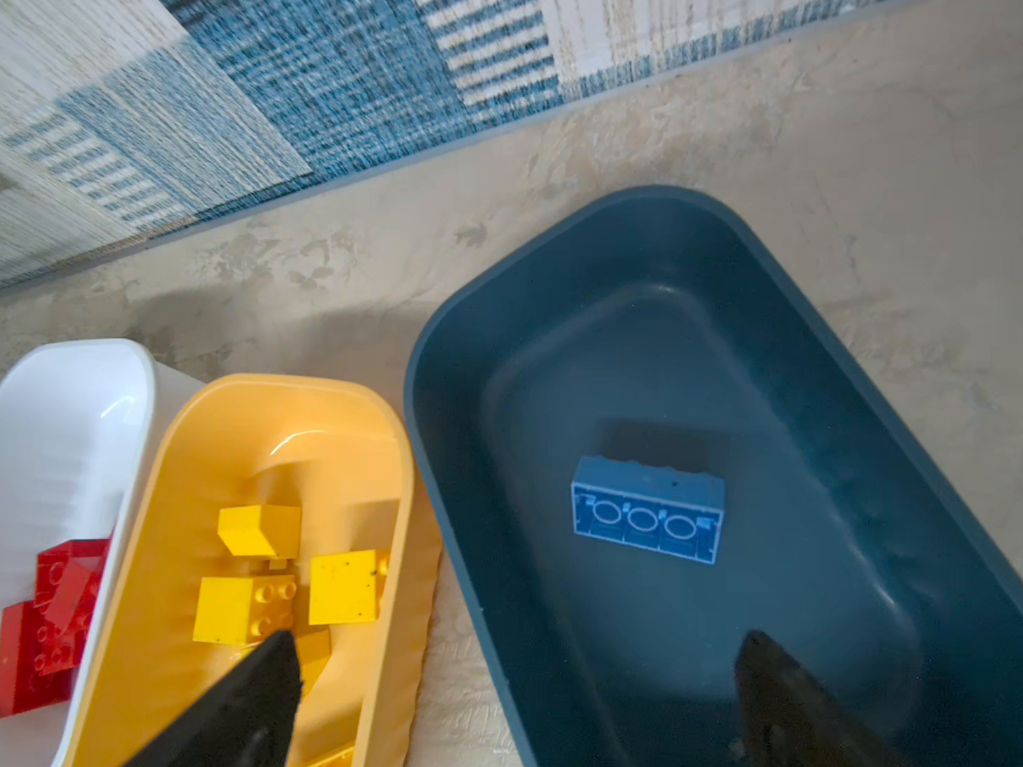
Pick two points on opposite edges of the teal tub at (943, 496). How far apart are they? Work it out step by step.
Real span ≈ 16.5 cm
Edges: (479, 642), (942, 474)
Apparent span = √((942 − 479)² + (642 − 474)²) = 493 px
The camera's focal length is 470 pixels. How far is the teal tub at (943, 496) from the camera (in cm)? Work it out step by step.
Distance from the camera = focal length × real span / apparent span = 470 × 16.5 / 493 = 15.7 cm
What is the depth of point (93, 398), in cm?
36.0
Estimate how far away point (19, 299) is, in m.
0.465
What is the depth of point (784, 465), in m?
0.217
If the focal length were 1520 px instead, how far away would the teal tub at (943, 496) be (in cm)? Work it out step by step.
Distance from the camera = focal length × real span / apparent span = 1520 × 16.5 / 493 = 50.9 cm
